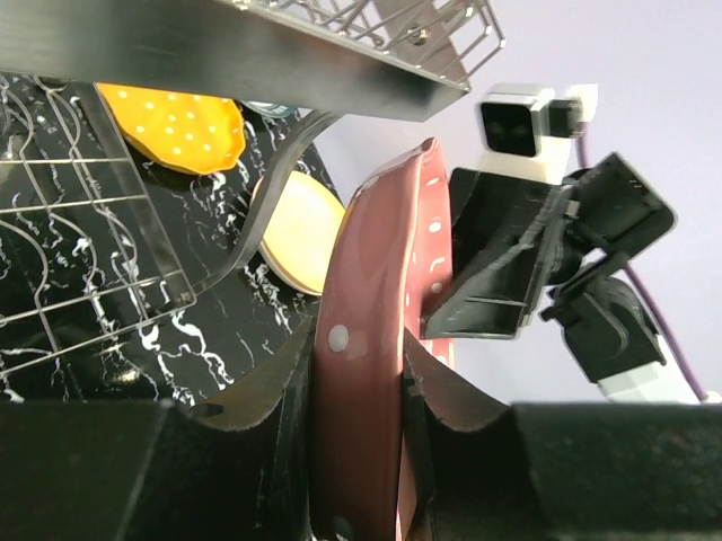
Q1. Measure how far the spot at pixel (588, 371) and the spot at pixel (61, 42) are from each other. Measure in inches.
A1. 15.0 inches

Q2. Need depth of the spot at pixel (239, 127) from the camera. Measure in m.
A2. 0.615 meters

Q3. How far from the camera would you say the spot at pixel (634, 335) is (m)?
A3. 0.331 meters

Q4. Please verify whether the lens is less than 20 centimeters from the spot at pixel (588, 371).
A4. no

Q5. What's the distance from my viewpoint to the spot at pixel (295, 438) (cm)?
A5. 7.9 centimeters

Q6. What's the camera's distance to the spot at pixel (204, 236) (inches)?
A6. 20.9 inches

